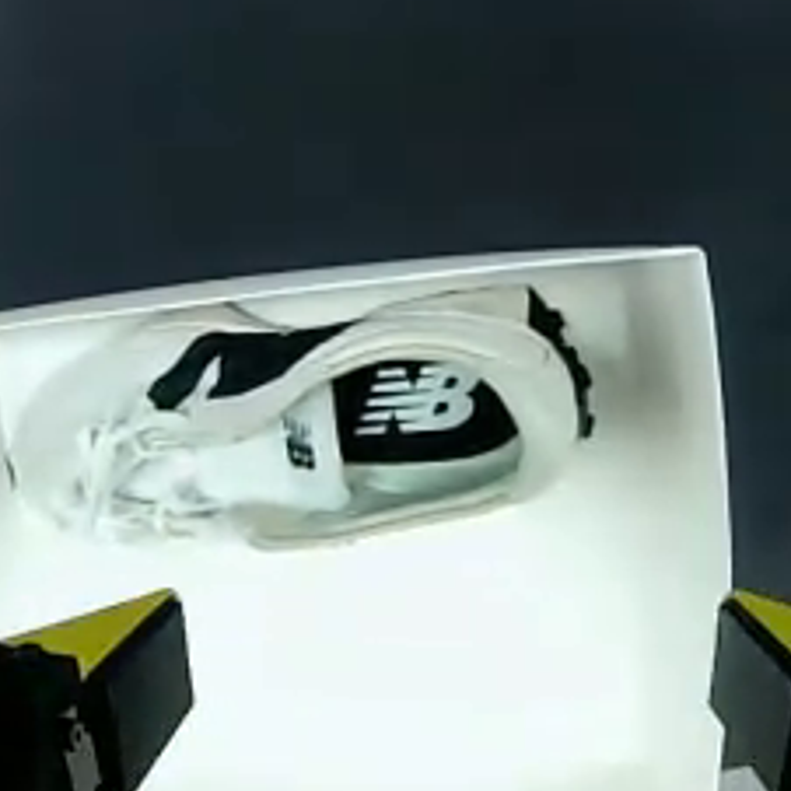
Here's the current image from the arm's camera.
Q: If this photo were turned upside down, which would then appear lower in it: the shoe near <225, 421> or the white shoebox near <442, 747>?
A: the shoe
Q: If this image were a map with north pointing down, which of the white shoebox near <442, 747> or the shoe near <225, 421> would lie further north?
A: the white shoebox
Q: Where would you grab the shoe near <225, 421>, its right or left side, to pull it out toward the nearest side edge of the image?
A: left
